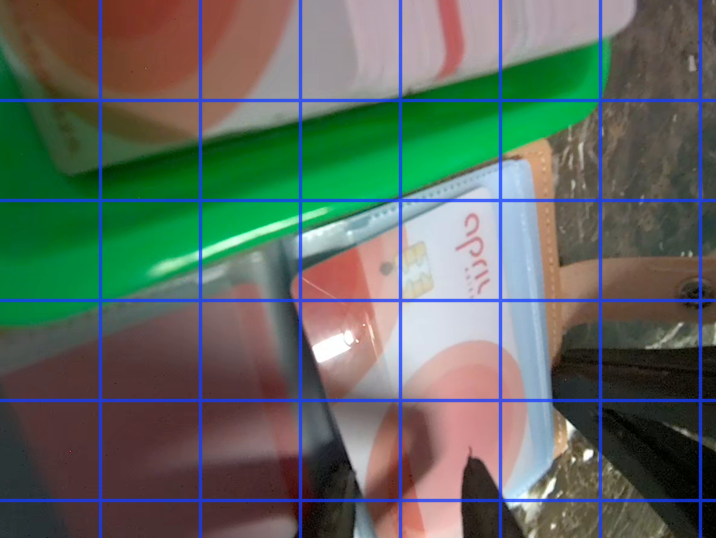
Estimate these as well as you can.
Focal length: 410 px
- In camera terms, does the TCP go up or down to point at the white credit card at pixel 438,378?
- up
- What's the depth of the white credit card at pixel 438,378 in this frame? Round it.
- approximately 4 inches
